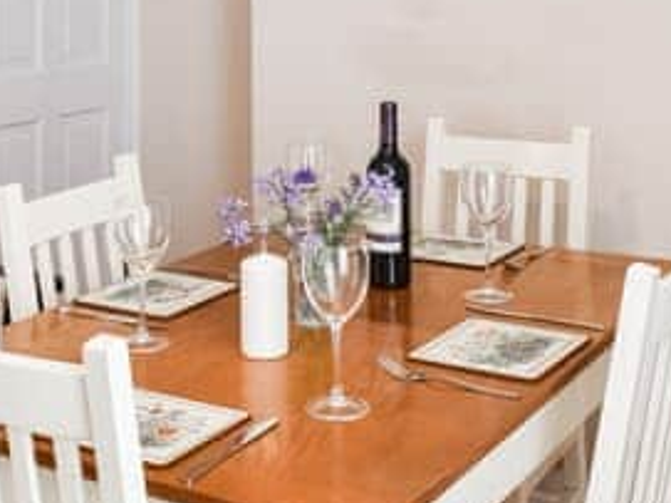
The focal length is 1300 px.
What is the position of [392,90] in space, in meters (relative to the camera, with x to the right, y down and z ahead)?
(0.14, -0.40, 3.24)

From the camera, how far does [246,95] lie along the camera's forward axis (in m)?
3.87

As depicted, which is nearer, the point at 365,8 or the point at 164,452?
the point at 164,452

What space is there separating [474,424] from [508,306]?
21.6 inches

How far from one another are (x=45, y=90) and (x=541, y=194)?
61.8 inches

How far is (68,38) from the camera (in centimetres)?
377

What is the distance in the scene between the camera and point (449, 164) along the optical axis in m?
2.82

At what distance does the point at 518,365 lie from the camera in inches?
72.2

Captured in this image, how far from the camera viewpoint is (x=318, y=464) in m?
1.50

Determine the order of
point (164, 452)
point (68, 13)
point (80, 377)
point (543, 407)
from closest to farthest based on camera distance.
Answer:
point (80, 377) → point (164, 452) → point (543, 407) → point (68, 13)

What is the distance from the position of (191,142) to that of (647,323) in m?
2.60

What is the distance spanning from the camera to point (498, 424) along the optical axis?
1639 millimetres

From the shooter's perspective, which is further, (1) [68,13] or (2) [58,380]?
(1) [68,13]

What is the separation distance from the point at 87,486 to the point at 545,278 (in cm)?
111

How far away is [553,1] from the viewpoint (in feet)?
9.82

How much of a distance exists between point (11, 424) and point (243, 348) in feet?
2.01

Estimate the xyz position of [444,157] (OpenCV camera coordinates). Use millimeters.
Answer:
(235, -204, 2822)

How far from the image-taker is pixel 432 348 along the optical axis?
1.93 meters

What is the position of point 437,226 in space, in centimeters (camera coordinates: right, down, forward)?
(22, -5, 288)

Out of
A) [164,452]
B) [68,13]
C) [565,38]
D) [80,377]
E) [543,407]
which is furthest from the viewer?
[68,13]

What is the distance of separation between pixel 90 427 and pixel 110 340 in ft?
0.31

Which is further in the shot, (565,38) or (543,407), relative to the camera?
(565,38)

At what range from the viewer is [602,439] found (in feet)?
5.21
